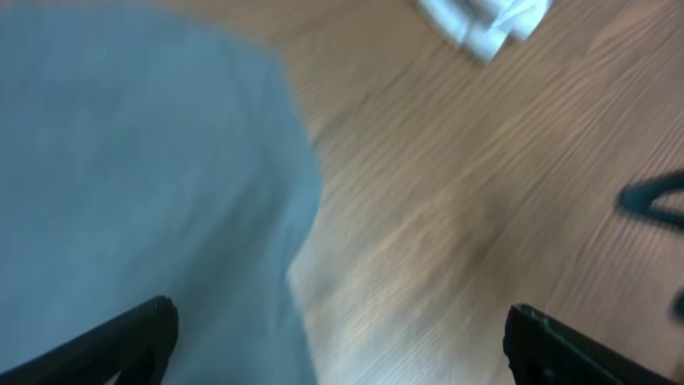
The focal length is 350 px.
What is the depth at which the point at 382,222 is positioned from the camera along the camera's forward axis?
1.058ft

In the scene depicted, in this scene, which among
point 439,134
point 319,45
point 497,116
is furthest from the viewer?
point 497,116

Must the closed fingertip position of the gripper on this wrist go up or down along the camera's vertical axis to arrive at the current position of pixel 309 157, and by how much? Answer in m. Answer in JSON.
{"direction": "up", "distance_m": 0.066}

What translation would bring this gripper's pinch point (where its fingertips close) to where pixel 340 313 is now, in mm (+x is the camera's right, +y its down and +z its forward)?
(-2, 69, 202)

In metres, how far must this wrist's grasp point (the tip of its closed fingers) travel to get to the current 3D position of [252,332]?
0.206

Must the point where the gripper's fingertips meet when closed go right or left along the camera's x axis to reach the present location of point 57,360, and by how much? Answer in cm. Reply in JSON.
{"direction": "left", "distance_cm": 4.9}

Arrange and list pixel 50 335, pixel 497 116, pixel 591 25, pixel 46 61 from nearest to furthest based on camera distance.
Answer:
pixel 50 335, pixel 46 61, pixel 497 116, pixel 591 25

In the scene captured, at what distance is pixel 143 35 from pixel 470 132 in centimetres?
32.1

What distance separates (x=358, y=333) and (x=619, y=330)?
0.316 meters

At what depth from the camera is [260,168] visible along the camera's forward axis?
0.297m

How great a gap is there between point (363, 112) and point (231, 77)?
125mm

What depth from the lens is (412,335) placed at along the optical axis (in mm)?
314

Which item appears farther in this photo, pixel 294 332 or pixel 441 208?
pixel 441 208

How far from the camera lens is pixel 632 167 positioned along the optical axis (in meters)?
0.442

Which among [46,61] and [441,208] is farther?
[441,208]

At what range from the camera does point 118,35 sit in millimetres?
279

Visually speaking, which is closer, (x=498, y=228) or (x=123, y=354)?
(x=123, y=354)

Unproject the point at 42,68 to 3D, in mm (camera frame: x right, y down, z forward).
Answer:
(-227, -94, 259)

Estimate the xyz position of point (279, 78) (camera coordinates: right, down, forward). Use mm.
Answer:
(-58, -105, 315)

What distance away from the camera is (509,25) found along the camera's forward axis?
1.264 ft

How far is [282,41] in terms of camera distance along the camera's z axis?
12.69 inches

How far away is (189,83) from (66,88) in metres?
0.087

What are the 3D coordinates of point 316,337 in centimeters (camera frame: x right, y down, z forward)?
(-2.2, 11.9, 28.8)

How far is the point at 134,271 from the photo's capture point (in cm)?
25.6

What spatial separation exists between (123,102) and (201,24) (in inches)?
3.76

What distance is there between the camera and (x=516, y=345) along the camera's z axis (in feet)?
0.296

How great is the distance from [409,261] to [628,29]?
48.3 cm
